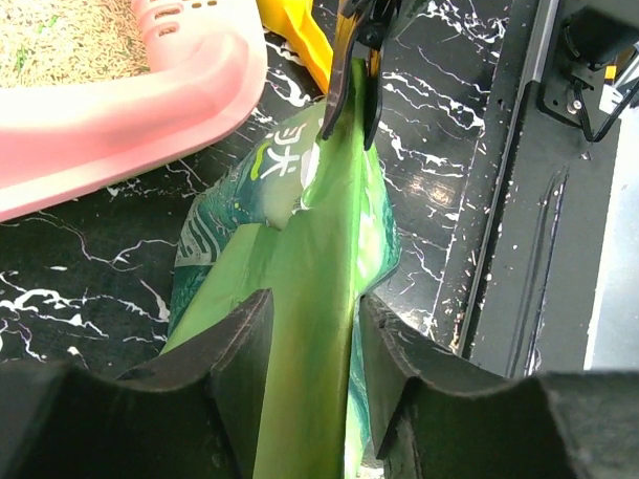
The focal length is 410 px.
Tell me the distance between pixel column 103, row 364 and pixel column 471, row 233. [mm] 338
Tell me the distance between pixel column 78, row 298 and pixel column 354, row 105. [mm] 247
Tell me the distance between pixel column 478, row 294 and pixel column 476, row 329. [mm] 34
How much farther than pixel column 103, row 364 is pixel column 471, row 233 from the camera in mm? 114
